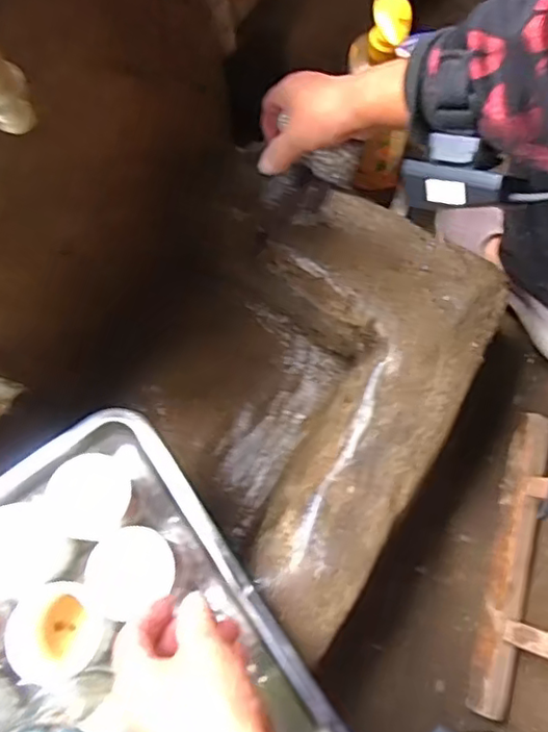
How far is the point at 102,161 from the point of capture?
0.506m

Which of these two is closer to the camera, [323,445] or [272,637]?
[272,637]

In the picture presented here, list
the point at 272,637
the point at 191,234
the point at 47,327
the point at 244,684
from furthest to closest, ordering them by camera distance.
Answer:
the point at 191,234 > the point at 47,327 > the point at 272,637 > the point at 244,684

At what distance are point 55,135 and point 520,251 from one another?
0.449 m

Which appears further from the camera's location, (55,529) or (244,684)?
(55,529)

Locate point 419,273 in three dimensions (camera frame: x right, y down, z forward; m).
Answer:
(0.144, -0.093, 0.624)

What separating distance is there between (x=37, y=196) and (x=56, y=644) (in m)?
0.359

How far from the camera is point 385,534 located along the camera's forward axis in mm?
578

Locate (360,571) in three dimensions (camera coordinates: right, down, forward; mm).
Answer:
(74, 171, 570)

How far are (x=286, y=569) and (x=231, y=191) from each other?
0.372 m

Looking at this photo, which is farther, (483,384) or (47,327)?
(483,384)

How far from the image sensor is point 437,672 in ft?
2.236

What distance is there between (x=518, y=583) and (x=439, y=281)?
1.017ft

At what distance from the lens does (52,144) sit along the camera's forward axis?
44.0 cm

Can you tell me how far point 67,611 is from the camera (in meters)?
0.563

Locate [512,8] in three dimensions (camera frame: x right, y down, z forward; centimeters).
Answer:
(12.7, -19.0, 31.9)

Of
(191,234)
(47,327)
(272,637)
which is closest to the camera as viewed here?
(272,637)

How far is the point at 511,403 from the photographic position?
2.453ft

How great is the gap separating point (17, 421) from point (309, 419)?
0.304 m

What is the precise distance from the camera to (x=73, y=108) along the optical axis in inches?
16.99

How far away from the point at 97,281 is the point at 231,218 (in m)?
0.155

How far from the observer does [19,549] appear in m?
0.586

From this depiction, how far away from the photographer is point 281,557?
58.0 centimetres
